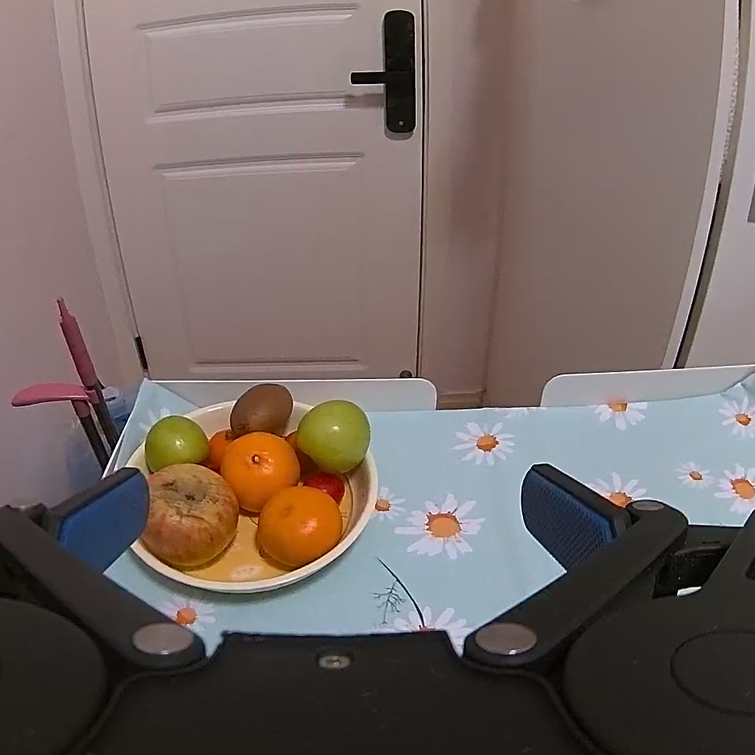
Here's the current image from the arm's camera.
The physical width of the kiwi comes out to 1.9 inches.
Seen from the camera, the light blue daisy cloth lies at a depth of 15.7 inches.
